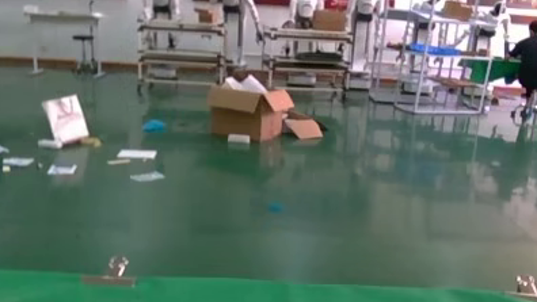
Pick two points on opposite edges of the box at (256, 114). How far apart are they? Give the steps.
True size: about 60.4 cm
Edge pixels: (211, 111), (282, 116)
Size in pixels = sqrt((282 - 211)^2 + (116 - 111)^2) = 71 px
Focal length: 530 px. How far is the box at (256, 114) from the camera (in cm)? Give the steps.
Distance from the camera = focal length * true size / size in pixels = 530 * 60.4 / 71 = 450.9 cm
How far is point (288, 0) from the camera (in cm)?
648.5
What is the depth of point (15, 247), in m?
2.439
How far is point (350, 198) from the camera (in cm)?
343.5
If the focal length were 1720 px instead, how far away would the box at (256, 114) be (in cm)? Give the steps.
Distance from the camera = focal length * true size / size in pixels = 1720 * 60.4 / 71 = 1463.2 cm
